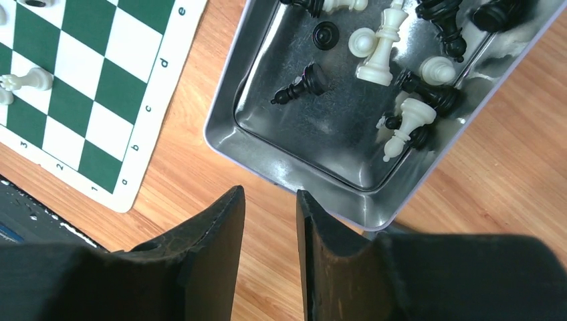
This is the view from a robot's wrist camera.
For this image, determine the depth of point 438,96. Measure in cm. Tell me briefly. In camera coordinates, point 438,96 has a depth of 15.6 cm.
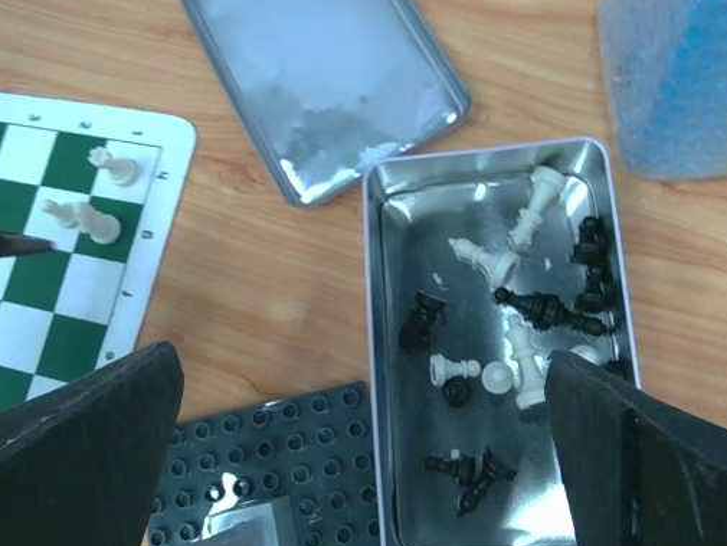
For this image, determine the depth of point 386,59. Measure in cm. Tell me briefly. In camera coordinates, point 386,59 has a depth of 36.5 cm.
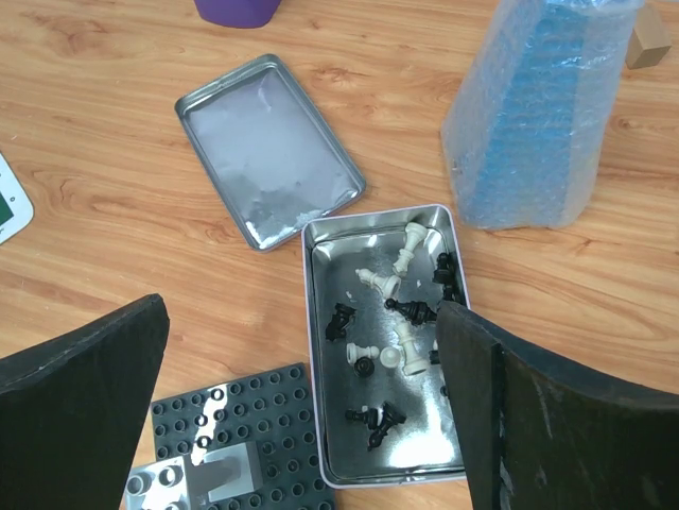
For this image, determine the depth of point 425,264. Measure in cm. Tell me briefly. In camera coordinates, point 425,264 has a depth of 38.5 cm.
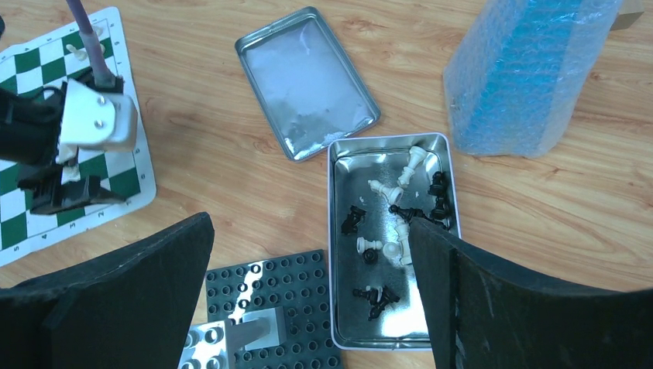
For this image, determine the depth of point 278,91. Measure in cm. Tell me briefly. In camera coordinates, point 278,91 has a depth of 40.9 cm.
